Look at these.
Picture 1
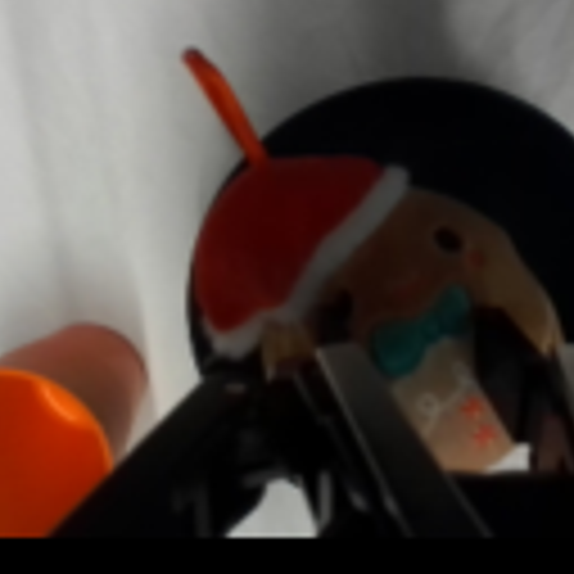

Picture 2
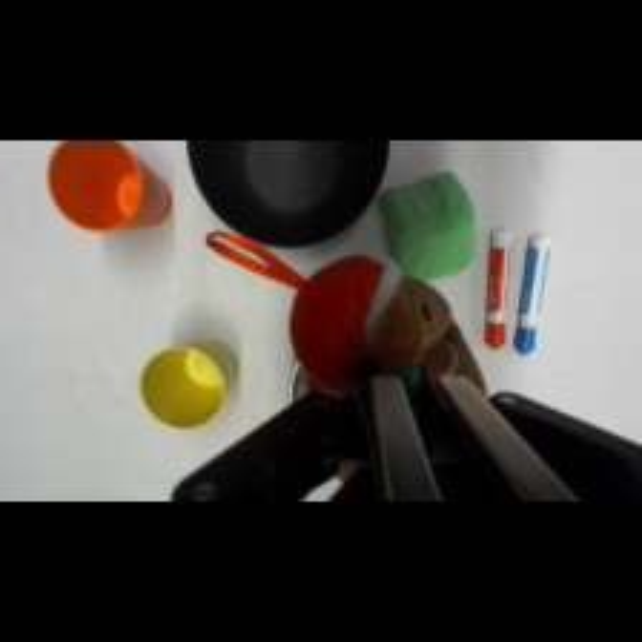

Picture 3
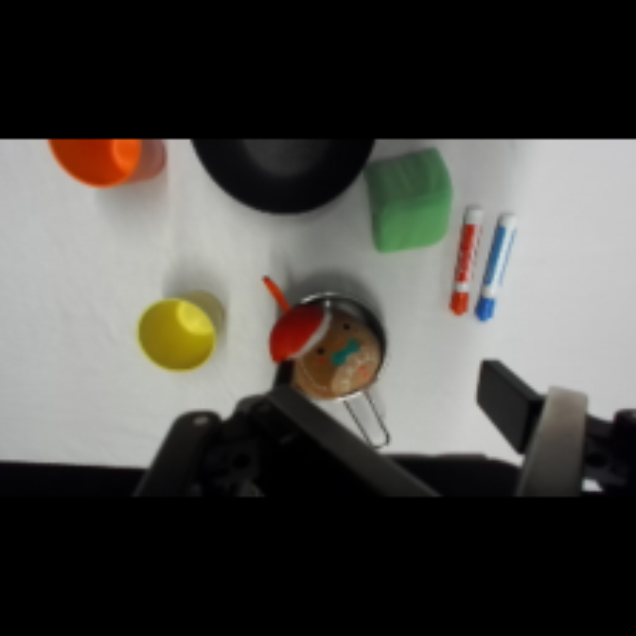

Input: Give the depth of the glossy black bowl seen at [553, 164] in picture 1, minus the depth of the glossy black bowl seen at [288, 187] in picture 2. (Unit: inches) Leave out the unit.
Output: -5.7
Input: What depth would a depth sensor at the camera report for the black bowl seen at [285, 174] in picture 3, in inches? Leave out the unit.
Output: 14.9
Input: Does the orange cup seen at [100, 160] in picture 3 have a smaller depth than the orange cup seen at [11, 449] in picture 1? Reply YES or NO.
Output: NO.
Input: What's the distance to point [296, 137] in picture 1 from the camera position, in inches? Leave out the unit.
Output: 8.1
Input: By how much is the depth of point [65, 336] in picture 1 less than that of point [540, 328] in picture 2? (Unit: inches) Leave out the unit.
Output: 5.2
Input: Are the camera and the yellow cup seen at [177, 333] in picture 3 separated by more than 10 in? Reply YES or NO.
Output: YES.
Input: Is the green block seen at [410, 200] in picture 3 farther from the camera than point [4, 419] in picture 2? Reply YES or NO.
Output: NO.
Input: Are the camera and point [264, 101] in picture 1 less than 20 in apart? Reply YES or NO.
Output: YES.
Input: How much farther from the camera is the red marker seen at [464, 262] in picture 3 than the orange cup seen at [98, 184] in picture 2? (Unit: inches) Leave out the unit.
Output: 2.7
